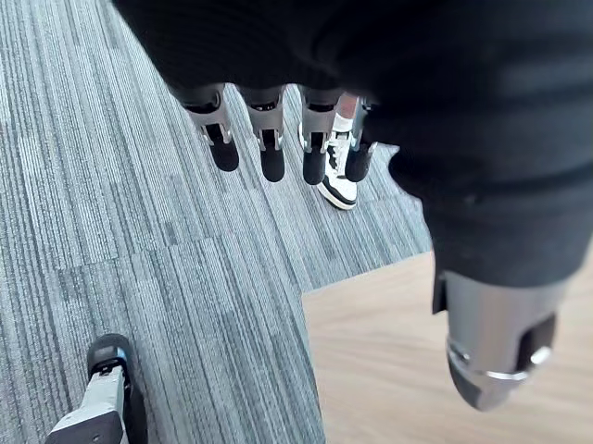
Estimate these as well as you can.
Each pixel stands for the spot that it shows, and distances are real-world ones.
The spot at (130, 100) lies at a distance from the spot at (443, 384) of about 74.0 cm.
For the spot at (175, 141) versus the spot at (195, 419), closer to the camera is the spot at (195, 419).
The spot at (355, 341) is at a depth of 41.2 cm.
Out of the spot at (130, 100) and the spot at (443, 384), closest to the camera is the spot at (443, 384).
